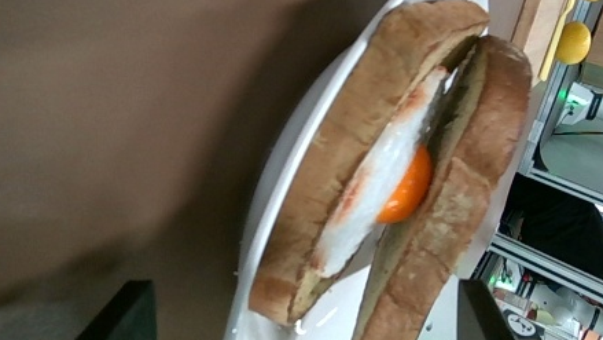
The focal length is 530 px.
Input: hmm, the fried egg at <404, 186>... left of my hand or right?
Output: Right.
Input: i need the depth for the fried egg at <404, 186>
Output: About 0.183 m.
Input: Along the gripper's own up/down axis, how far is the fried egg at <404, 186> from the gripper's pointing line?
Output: 0.028 m up.
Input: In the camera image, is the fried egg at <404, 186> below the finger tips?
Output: No.
